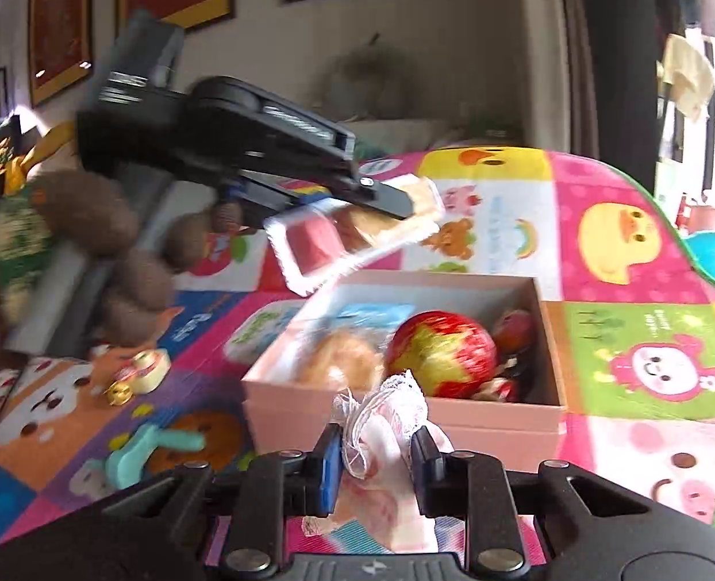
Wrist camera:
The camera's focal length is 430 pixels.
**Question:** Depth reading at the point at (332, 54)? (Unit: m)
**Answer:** Approx. 1.331 metres

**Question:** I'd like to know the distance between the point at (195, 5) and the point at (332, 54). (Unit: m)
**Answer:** Approx. 0.693 metres

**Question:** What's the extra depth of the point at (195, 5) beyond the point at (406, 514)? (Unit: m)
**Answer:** Approx. 1.281 metres

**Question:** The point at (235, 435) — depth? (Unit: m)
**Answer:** Approx. 0.311 metres

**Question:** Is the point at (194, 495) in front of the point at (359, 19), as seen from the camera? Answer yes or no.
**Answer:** Yes

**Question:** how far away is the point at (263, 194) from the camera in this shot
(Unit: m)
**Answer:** Approx. 0.224 metres

